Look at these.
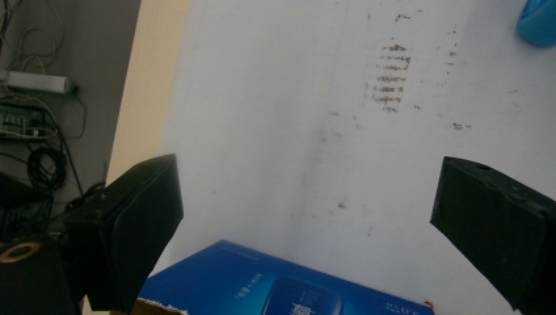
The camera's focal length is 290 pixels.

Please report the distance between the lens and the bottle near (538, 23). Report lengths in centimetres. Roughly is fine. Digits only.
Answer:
25
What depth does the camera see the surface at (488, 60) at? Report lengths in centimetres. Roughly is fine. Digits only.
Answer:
28
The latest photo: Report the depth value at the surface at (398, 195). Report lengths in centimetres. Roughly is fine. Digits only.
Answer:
30
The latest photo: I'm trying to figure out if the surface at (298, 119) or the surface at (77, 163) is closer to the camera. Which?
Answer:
surface at (298, 119)
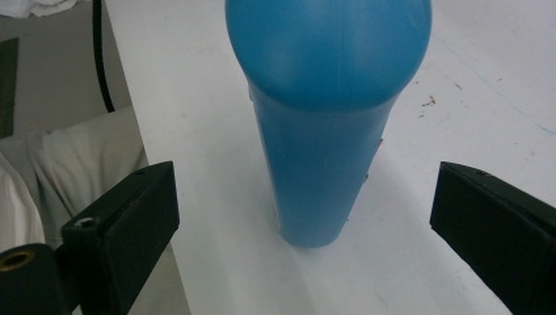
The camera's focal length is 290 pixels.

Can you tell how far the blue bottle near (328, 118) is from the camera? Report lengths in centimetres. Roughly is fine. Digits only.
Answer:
7
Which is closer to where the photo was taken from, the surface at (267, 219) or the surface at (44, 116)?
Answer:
surface at (267, 219)
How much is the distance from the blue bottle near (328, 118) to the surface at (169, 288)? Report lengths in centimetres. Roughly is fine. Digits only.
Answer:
31
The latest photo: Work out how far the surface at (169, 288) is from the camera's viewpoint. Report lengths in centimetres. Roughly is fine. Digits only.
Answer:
30
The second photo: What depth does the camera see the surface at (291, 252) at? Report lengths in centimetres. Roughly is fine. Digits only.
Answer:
20
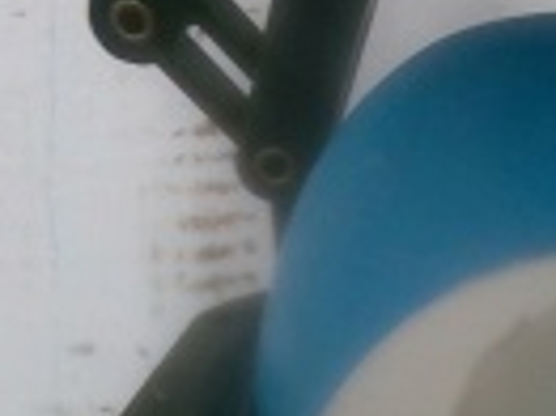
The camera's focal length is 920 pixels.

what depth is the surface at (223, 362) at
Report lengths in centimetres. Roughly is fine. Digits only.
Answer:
9
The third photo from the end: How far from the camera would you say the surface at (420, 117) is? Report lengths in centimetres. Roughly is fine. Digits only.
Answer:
30
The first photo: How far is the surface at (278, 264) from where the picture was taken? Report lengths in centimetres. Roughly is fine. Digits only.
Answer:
32
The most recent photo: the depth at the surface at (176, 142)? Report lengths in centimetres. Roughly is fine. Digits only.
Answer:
35
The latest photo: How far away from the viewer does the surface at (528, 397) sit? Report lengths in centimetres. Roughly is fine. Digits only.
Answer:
6
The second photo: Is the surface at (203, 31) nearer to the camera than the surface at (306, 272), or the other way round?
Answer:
surface at (306, 272)
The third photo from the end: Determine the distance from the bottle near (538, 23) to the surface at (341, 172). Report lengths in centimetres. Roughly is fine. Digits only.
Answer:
22
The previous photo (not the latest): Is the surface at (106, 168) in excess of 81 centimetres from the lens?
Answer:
No.
